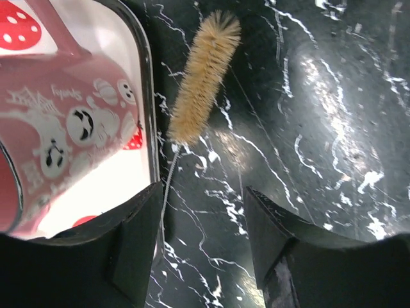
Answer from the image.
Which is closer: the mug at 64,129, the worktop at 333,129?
mug
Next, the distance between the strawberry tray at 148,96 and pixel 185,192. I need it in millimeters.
96
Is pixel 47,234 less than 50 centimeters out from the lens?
yes
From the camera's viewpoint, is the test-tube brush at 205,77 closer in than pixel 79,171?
no
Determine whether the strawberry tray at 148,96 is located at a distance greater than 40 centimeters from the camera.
no
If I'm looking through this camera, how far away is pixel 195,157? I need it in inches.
8.6
